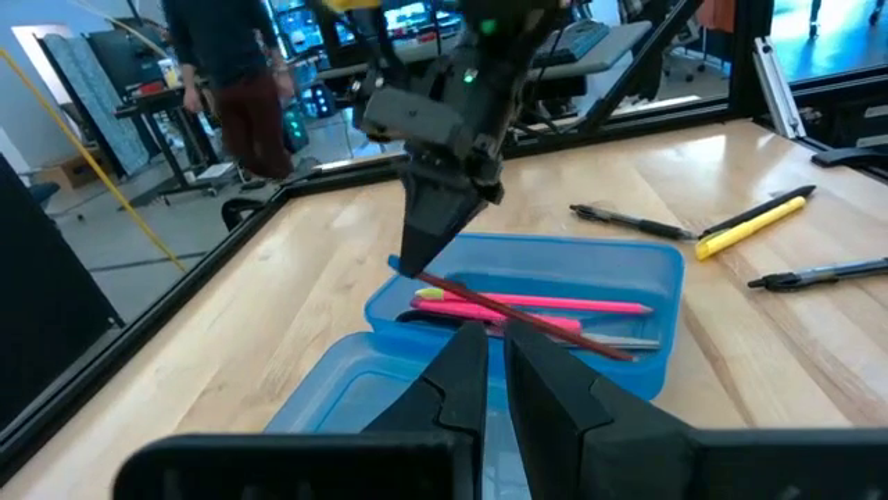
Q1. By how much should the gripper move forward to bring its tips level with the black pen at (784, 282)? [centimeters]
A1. About 20.3 centimeters.

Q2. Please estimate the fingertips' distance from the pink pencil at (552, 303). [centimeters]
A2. 25.3 centimeters.

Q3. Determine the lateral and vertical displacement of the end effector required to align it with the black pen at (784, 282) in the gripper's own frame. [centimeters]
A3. It's 23.5 centimeters to the right and 7.4 centimeters down.

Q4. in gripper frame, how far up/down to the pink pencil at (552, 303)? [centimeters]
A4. It's 10.0 centimeters down in the gripper's frame.

